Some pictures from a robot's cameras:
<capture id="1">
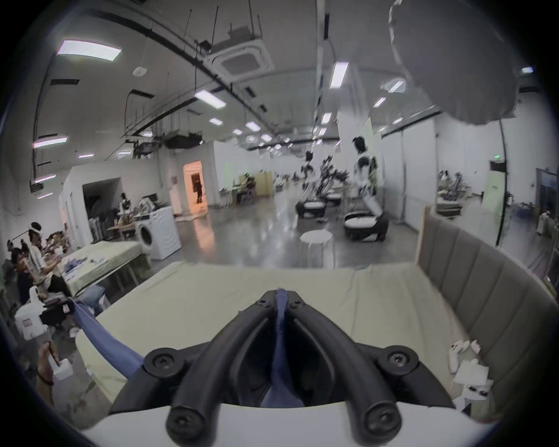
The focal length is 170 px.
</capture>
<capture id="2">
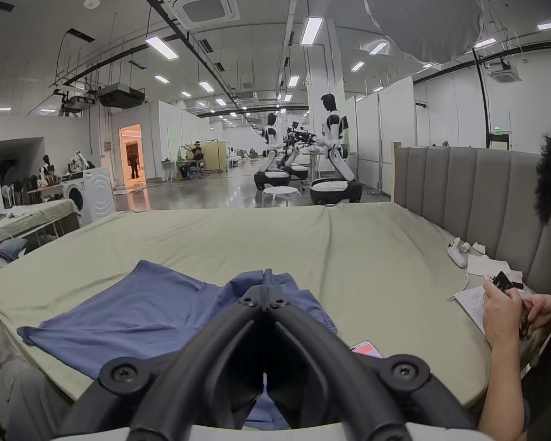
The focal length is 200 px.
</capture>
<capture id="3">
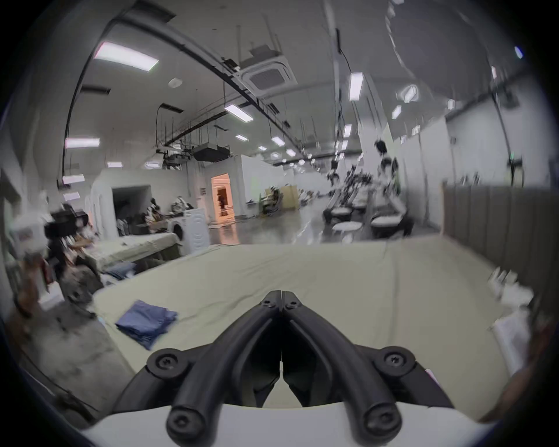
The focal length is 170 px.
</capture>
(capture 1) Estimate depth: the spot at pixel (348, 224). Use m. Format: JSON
{"result_m": 2.36}
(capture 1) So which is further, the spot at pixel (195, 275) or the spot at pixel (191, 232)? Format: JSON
{"result": "spot at pixel (191, 232)"}
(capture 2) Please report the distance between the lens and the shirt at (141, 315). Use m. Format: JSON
{"result_m": 0.35}
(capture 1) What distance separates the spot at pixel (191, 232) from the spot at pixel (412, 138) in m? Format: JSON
{"result_m": 5.30}
